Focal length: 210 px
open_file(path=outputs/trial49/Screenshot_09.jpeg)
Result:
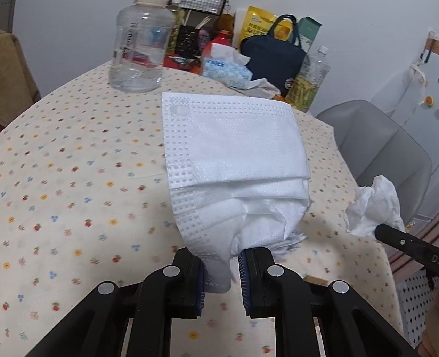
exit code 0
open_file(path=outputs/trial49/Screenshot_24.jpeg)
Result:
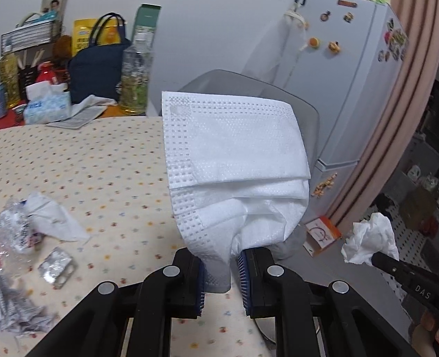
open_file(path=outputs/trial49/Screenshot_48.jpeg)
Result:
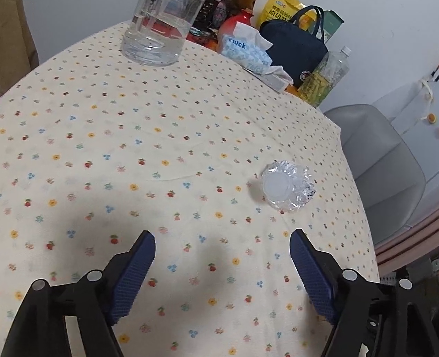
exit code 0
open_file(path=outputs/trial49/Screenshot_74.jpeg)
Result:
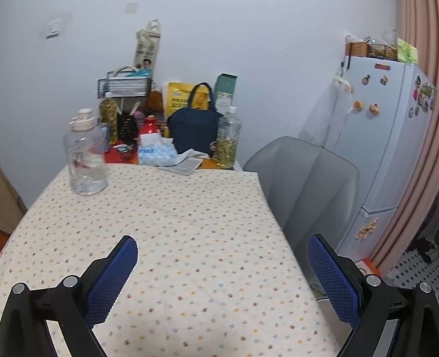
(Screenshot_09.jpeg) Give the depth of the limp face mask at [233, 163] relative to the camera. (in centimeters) Roughly 8.9 cm.
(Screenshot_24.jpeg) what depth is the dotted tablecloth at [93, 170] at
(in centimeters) Roughly 33.9 cm.
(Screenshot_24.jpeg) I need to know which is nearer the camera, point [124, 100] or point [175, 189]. Point [175, 189].
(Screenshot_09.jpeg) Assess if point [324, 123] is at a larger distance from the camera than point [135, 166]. Yes.
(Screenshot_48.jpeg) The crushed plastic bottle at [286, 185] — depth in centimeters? Roughly 23.7 cm.
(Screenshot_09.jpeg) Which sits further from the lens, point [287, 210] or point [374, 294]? Point [374, 294].
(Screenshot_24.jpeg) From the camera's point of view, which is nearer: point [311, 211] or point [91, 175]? Point [91, 175].
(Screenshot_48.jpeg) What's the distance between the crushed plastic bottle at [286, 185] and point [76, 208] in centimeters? Roughly 21.7 cm.
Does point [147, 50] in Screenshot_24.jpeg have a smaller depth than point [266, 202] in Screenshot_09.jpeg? No.
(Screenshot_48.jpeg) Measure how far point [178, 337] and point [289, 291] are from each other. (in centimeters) Roughly 12.8 cm.
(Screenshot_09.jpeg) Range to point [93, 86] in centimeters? Roughly 36.6 cm.
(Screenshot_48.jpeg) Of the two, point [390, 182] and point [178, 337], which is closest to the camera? Point [178, 337].
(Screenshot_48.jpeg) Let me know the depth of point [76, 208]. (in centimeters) Roughly 15.2 cm.
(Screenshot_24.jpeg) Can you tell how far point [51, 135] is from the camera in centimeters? Roughly 38.4 cm.
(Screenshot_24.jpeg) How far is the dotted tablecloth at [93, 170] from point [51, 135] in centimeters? Roughly 19.6 cm.
